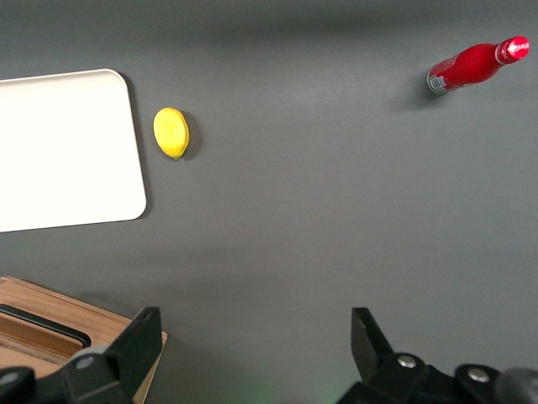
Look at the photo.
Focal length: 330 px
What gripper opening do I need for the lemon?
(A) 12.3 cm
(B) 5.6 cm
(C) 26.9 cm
(B) 5.6 cm
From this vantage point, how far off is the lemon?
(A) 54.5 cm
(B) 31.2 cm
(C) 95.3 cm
(A) 54.5 cm
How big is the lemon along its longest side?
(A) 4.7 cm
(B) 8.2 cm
(B) 8.2 cm
